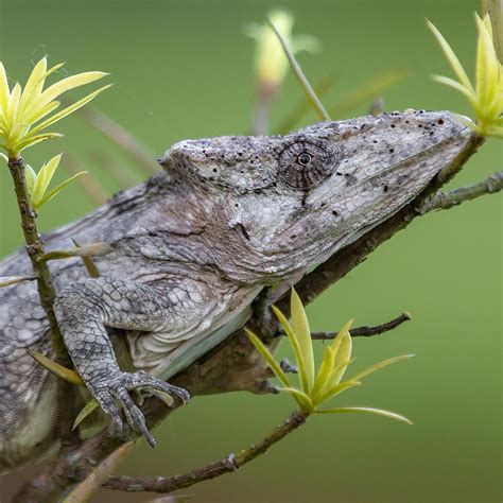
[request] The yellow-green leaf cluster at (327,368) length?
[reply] 3.0 cm
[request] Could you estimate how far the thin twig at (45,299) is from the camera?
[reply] 25.1 cm
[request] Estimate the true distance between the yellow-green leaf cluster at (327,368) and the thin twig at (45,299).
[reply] 4.8 cm
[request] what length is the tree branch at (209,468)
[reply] 3.6 cm
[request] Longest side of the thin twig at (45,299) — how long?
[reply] 4.7 cm
